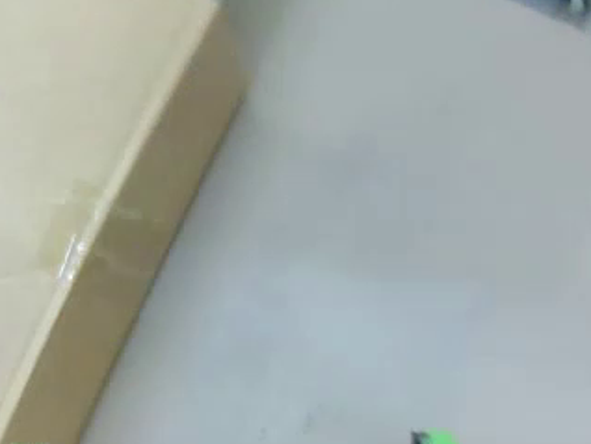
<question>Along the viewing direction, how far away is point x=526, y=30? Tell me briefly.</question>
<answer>The depth of point x=526, y=30 is 40.1cm.</answer>
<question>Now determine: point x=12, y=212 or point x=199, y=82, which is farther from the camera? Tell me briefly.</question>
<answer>Of point x=12, y=212 and point x=199, y=82, the one with the larger depth is point x=199, y=82.</answer>
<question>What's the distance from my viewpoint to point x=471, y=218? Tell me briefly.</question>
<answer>The estimated depth of point x=471, y=218 from the camera is 37.0cm.</answer>
